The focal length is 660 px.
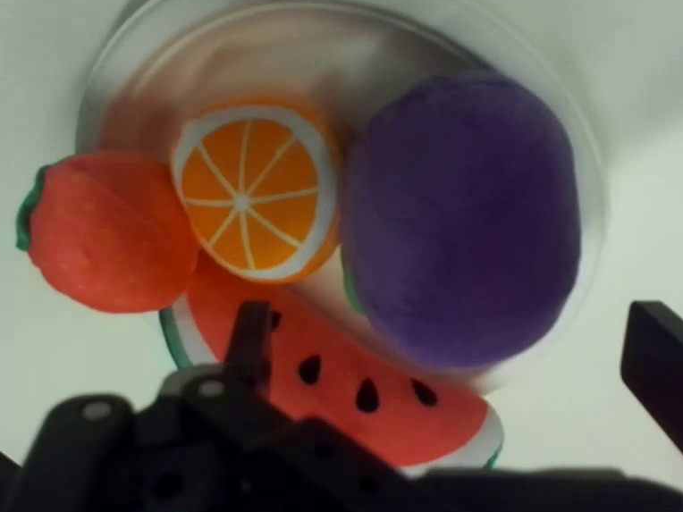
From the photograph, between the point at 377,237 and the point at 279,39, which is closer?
the point at 377,237

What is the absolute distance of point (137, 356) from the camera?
0.305m

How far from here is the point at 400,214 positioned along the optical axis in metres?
0.165

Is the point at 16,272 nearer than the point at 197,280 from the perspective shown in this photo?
No

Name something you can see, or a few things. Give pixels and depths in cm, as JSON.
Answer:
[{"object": "red fruit", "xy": [113, 231], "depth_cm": 18.6}, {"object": "watermelon slice", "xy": [359, 401], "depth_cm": 22.5}, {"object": "orange slice", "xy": [243, 187], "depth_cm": 18.4}, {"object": "purple fruit", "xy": [462, 222], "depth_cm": 16.0}]

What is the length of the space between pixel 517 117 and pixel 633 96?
0.049 meters

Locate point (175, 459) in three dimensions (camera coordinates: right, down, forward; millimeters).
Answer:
(-29, 35, 113)

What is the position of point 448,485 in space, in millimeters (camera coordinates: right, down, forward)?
(15, 32, 93)

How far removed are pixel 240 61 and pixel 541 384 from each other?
0.545ft

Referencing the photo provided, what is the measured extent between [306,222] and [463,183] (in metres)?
0.050

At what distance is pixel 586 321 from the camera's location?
23.7cm

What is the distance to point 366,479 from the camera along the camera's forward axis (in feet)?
0.286

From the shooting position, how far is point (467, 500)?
0.296 ft

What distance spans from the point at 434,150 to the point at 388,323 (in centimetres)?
4.7

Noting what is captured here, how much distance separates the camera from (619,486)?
0.096 m

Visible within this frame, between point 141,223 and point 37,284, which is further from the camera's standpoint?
point 37,284

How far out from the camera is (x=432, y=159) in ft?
0.528

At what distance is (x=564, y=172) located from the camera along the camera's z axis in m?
0.164
